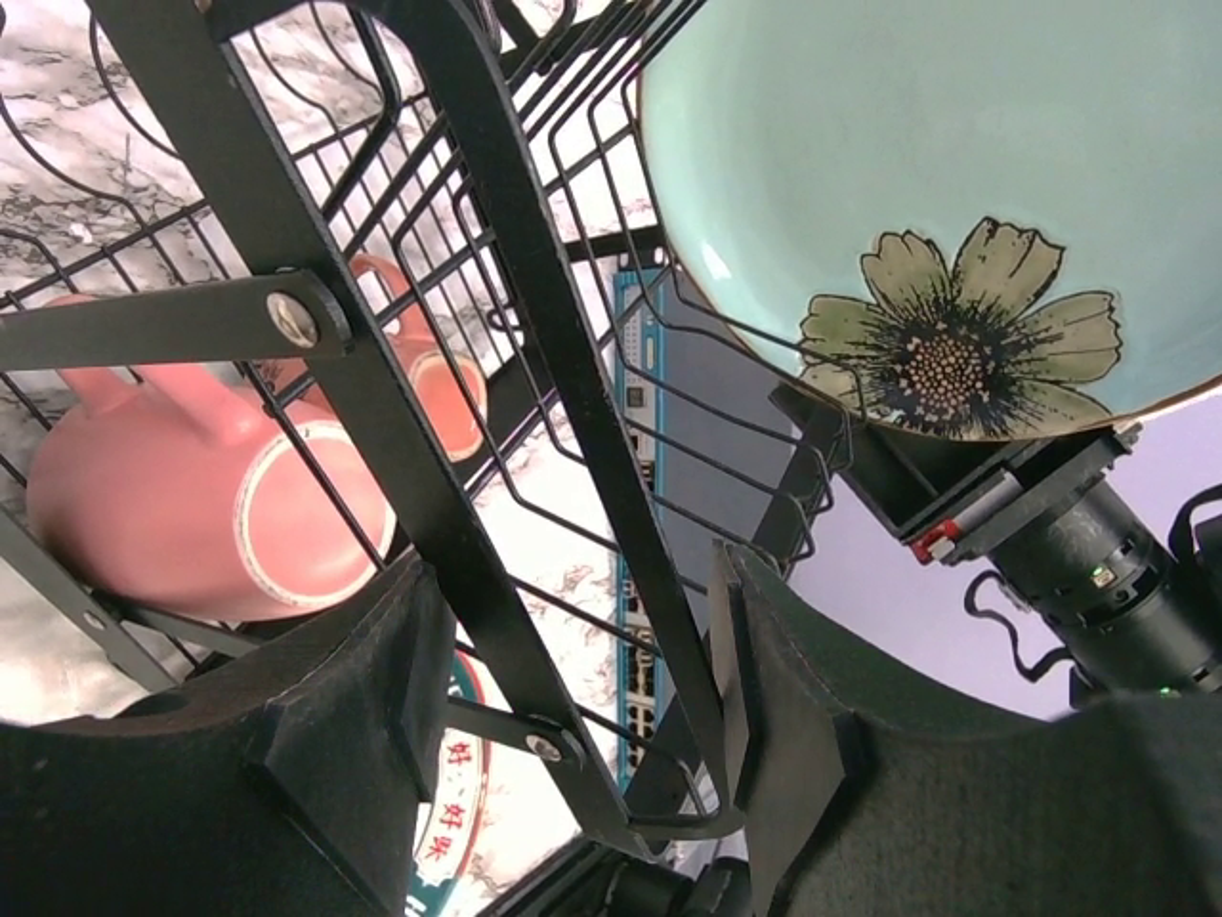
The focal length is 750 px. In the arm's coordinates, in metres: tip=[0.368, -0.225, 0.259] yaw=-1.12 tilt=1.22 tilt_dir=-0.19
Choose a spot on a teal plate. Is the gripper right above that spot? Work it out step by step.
Teal plate: pixel (951, 201)
Where the gripper would land: (253, 531)
Offset right in the image ~ 0.123 m
Offset up in the image ~ 0.097 m
Image right, in the arm's axes = (cos(yaw), sin(yaw)) = (cos(-1.12), sin(-1.12)) = (0.436, -0.900)
Image up, in the arm's axes = (-sin(yaw), cos(yaw)) = (0.900, 0.436)
Move = offset right * image right + offset up * image up = 0.123 * (0.436, -0.900) + 0.097 * (0.900, 0.436) = (0.141, -0.068) m
Goal = tip + move = (0.368, -0.225) + (0.141, -0.068) = (0.509, -0.293) m
Distance to move = sqrt(0.141**2 + (-0.068)**2) = 0.157 m
Lined up (within 0.02 m)? 0.157 >= 0.02, so no
